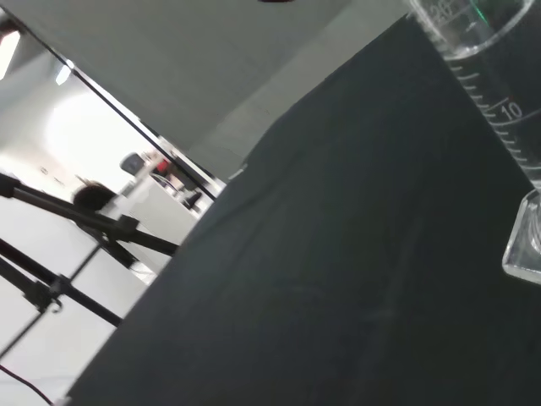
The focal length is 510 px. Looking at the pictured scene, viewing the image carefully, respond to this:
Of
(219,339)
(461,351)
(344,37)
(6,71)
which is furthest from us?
(6,71)

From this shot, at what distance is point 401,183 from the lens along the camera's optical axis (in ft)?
1.050

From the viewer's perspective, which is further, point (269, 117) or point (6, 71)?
point (6, 71)

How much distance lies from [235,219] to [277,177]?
6.9 cm

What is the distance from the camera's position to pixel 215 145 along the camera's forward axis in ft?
7.664

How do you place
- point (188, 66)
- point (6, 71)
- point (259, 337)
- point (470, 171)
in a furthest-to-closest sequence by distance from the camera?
point (6, 71) > point (188, 66) > point (259, 337) > point (470, 171)

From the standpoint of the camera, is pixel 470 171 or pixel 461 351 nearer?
pixel 461 351

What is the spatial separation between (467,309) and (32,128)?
23.978 ft

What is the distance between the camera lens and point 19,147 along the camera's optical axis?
6613 mm

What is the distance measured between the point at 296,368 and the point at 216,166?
7.276ft

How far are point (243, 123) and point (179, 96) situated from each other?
0.291 meters

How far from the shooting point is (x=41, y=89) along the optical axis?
6840mm

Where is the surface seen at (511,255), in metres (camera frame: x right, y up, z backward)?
(0.089, -0.019, -0.193)

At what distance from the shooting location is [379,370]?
0.686ft

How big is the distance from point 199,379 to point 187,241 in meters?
0.390

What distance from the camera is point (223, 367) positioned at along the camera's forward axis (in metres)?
0.321

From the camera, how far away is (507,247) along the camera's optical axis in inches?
7.88

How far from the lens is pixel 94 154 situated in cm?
691.6

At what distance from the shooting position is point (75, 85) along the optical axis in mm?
7001

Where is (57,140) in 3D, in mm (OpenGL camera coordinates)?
(-2812, 823, -6789)

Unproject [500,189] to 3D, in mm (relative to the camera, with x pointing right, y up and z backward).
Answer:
(103, 7, -237)

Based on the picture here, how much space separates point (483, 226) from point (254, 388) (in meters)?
0.142

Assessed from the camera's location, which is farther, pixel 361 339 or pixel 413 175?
pixel 413 175
